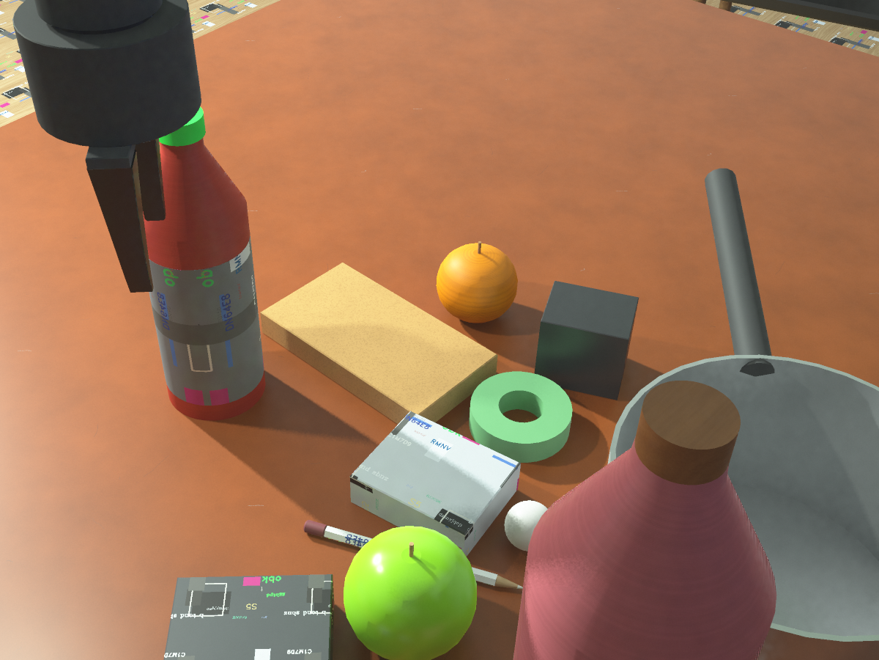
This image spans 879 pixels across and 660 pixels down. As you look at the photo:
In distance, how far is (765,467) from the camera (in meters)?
0.699

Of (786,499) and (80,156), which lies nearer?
(786,499)

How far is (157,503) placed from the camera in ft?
2.270

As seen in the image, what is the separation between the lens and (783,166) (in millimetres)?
1033

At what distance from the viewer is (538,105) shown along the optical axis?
1110 millimetres

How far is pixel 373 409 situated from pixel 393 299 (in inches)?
4.02

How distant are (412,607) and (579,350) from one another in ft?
0.852

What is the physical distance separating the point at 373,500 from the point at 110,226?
26.8 centimetres

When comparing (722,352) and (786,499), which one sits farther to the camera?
(722,352)

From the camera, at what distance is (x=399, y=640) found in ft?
1.869

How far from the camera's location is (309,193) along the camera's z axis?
3.186ft

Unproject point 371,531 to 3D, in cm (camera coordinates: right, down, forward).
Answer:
(-4.3, 12.9, 68.0)

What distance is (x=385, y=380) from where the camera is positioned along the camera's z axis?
2.478ft

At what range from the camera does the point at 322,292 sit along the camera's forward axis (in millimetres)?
828

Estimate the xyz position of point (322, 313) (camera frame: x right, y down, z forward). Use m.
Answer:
(-0.089, -0.013, 0.809)

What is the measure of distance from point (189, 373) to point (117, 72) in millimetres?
306

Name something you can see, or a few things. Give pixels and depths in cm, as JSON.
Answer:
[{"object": "box", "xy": [435, 481], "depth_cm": 67.8}]

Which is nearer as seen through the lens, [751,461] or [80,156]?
[751,461]
